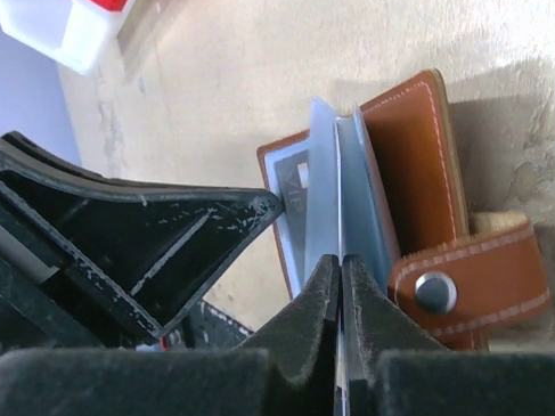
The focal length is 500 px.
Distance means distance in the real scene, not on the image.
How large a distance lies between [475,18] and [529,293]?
8.2cm

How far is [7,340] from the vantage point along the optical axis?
0.201 meters

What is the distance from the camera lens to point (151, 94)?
40.5 cm

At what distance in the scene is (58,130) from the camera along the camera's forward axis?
0.745 m

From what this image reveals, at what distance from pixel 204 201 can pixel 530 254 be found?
0.145m

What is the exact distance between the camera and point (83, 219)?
0.683 feet

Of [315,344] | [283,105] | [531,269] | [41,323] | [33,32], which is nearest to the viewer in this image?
[315,344]

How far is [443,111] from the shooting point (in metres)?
0.130

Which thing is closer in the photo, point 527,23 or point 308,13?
point 527,23

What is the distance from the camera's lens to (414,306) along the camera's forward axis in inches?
4.71

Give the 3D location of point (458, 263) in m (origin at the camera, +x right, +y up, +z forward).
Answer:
(0.045, -0.014, 0.117)

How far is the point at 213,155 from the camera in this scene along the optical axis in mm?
332

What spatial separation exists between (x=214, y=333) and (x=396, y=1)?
0.321m

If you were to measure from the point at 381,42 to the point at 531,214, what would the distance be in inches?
3.23

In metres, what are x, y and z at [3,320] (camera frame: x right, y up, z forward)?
(-0.101, -0.042, 0.198)

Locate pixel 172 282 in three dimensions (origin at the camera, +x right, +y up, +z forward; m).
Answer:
(-0.045, -0.033, 0.225)

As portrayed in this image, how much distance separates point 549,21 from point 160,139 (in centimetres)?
33.7

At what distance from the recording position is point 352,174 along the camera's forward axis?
14.9 centimetres

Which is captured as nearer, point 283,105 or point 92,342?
point 92,342

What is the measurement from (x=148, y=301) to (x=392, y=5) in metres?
0.154

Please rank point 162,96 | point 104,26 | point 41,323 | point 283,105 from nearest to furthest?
point 41,323, point 283,105, point 104,26, point 162,96

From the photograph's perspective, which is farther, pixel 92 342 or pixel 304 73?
pixel 304 73

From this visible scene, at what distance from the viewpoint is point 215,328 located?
0.413m
